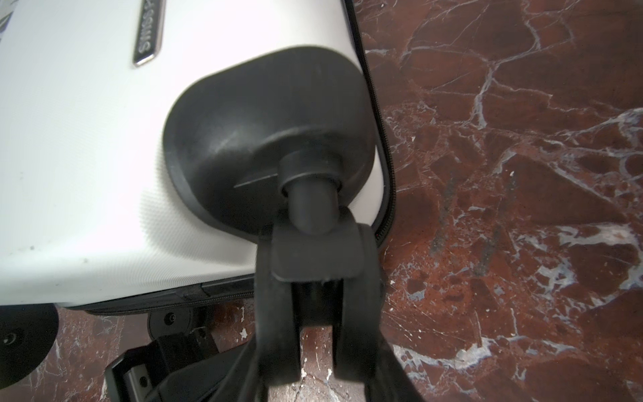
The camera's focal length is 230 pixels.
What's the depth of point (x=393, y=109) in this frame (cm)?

approximately 29 centimetres

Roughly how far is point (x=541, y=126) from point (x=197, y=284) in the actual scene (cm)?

approximately 35 centimetres

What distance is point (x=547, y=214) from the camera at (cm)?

approximately 21 centimetres

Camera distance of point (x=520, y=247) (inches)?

approximately 8 inches

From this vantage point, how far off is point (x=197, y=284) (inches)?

approximately 6 inches

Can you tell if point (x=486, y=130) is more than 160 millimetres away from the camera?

yes

